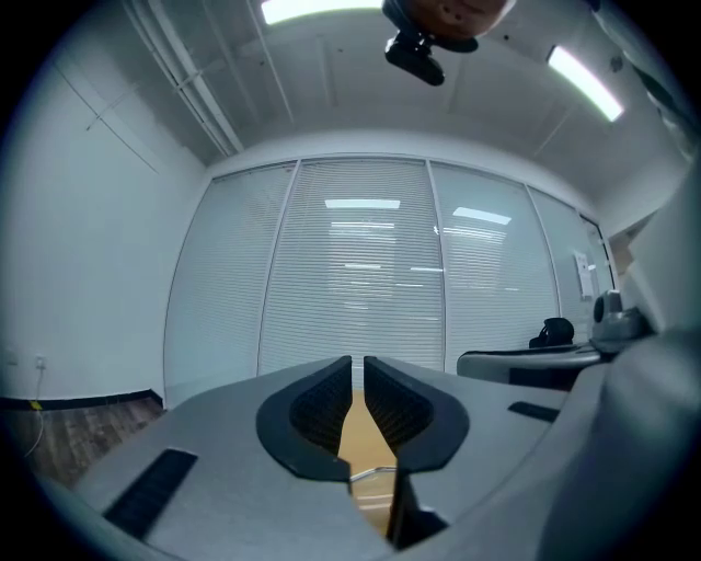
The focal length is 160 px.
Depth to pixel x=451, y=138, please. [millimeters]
1061 millimeters
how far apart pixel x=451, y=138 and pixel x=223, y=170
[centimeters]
211.8 centimeters
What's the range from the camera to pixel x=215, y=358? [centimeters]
86.1 centimeters
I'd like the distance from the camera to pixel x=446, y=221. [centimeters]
90.1 centimeters
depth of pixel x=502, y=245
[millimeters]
839 millimeters
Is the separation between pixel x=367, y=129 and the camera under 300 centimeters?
yes
